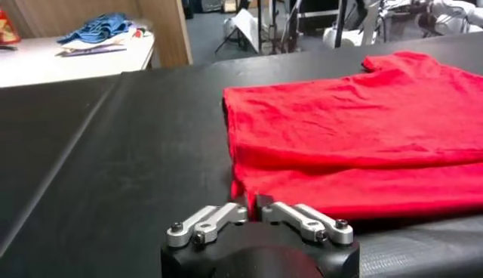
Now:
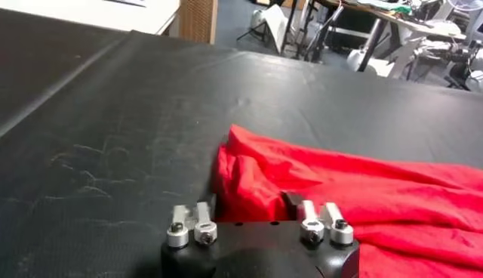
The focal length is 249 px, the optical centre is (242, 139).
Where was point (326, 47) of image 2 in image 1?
[301, 34]
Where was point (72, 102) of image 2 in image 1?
[96, 139]
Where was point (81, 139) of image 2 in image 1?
[112, 161]
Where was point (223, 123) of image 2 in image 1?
[213, 123]
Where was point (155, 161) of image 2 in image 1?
[169, 161]
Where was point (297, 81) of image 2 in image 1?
[266, 73]
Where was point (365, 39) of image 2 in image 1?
[335, 15]
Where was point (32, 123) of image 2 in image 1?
[74, 160]
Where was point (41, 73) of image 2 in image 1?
[66, 125]
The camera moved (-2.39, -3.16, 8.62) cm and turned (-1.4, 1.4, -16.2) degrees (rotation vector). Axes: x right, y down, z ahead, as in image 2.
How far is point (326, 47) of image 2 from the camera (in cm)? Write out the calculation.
Same point in image 1: (301, 34)
Lens distortion: small
Corrected for the turn = (301, 34) rotated by (1.4, -1.4, 16.2) degrees = (323, 48)
Parallax in x = 323 - 326 = -3 px, too small to triangulate
Depth by eye ≈ 366.8 cm
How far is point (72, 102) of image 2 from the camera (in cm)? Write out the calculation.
Same point in image 1: (96, 139)
Lens distortion: small
Corrected for the turn = (96, 139) rotated by (1.4, -1.4, 16.2) degrees = (94, 91)
Parallax in x = 94 - 72 = 22 px
Pixels from centre = 94 - 242 = -148 px
Depth = (focal length · move right - pixels from centre · move ahead) / parallax = (249 · (-2.39) - (-148) · 8.62) / 22 = (-595.11 - (-1275.76)) / 22 = 680.65 / 22 = 30.9 cm
